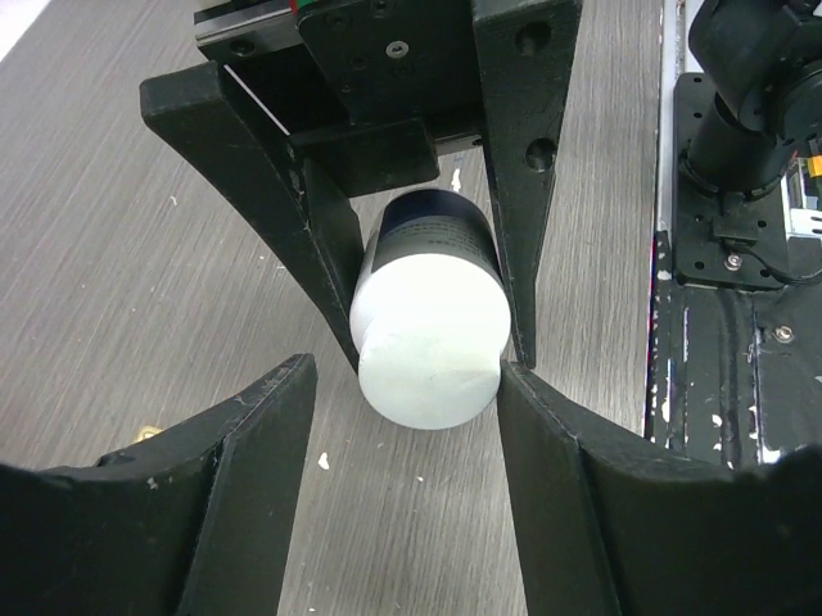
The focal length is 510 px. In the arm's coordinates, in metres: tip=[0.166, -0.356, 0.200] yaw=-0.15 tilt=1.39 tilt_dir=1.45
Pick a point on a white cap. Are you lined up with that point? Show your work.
White cap: at (427, 344)
Going straight down, the gripper lands at: (451, 481)
Gap right in the image ≈ 0.009 m, ignoring height (the point only appears left of the landing spot because of the viewpoint)
Gap up in the image ≈ -0.002 m
Image right, in the arm's axes = (cos(yaw), sin(yaw)) = (cos(-0.15), sin(-0.15)) = (0.989, -0.149)
Image up, in the arm's axes = (-sin(yaw), cos(yaw)) = (0.149, 0.989)
Move = gap right × image right + gap up × image up = 0.009 × (0.989, -0.149) + (-0.002) × (0.149, 0.989) = (0.009, -0.003) m
Target = tip + move = (0.166, -0.356) + (0.009, -0.003) = (0.175, -0.359) m
Distance to move = √(0.009² + (-0.003)²) = 0.009 m
Lined up (within 0.02 m)? 0.009 < 0.02, so yes
